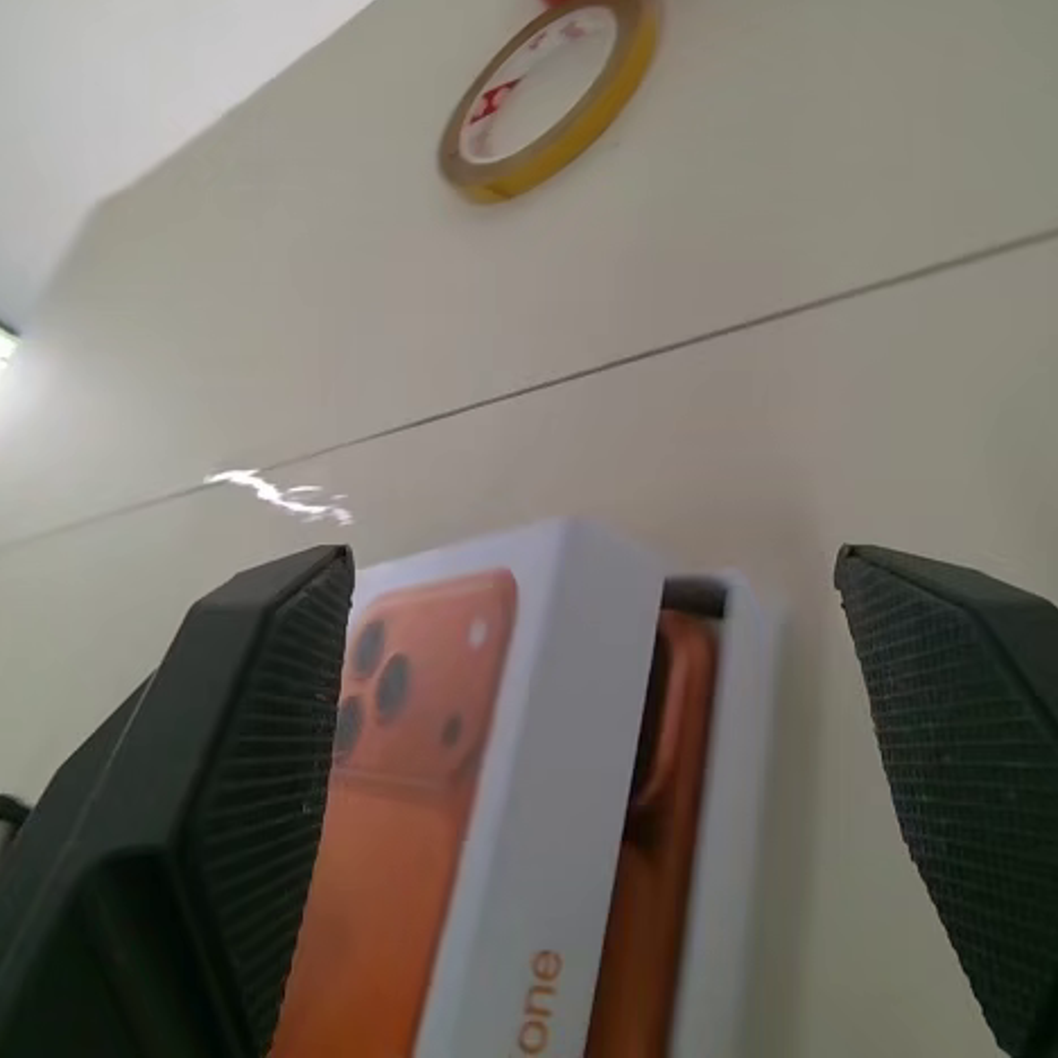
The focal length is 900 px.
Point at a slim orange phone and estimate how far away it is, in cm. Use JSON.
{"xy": [631, 1018], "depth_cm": 15.1}
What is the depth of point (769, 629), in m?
0.187
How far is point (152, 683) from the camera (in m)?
0.068
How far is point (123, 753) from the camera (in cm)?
6.2
